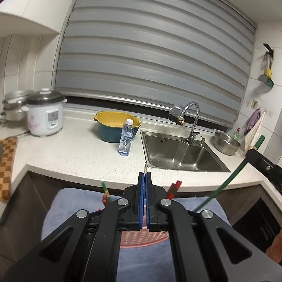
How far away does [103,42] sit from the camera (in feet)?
2.396

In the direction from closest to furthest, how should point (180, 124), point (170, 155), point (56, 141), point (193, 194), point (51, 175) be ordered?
point (51, 175) → point (193, 194) → point (56, 141) → point (180, 124) → point (170, 155)

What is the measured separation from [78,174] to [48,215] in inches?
8.39

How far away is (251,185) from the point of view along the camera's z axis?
0.667m

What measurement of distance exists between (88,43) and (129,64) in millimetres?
360

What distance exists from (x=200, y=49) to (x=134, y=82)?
0.606 meters

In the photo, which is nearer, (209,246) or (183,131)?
(209,246)

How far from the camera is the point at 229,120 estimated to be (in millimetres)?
1125

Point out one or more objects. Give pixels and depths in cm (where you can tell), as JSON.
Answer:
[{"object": "water bottle", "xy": [126, 137]}, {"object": "yellow-and-teal bowl", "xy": [116, 128], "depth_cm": 67.1}, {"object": "rice cooker", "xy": [46, 117], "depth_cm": 56.1}, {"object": "pink slotted basket", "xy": [142, 238], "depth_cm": 29.1}, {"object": "steel sink", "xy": [181, 154], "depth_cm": 104.6}]

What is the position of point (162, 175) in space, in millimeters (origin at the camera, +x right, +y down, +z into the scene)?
(95, 154, 585)

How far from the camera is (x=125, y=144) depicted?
63.7 cm

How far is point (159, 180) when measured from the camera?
21.58 inches

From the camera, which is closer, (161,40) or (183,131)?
(161,40)

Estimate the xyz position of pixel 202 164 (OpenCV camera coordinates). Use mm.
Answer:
(496, 193, 991)

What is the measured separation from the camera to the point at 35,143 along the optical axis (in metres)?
0.549

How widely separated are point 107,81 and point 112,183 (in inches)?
28.56

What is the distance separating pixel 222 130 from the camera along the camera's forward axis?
1.225 metres

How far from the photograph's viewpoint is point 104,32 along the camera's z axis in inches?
27.20
